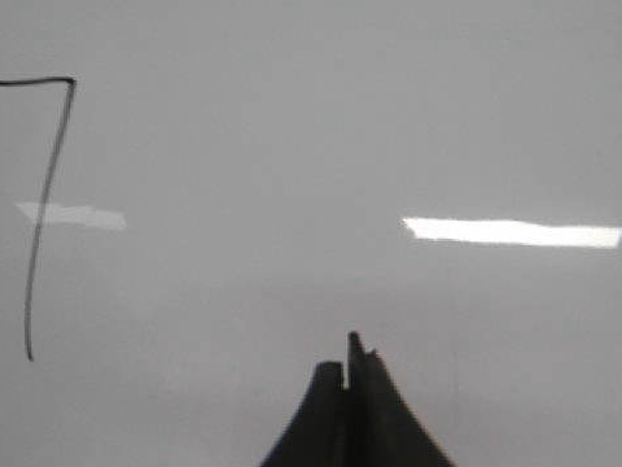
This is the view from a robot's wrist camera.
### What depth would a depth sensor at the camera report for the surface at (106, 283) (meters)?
0.367

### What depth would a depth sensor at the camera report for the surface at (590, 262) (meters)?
0.318

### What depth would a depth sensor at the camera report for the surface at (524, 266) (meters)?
0.324

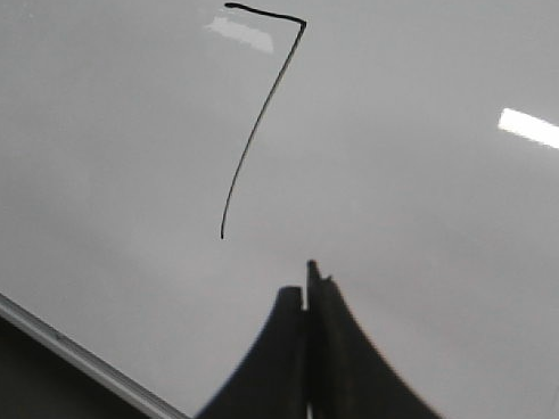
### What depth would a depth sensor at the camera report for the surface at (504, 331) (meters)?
0.342

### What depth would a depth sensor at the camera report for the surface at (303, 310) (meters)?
0.102

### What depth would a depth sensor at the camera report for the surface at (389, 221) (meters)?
0.367

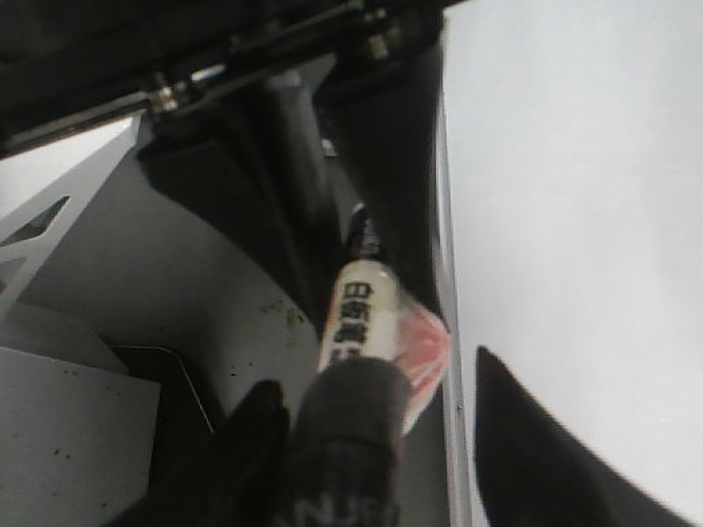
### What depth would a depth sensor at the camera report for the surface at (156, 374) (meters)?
0.981

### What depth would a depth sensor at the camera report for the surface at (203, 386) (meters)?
1.077

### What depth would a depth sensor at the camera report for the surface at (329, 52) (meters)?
0.127

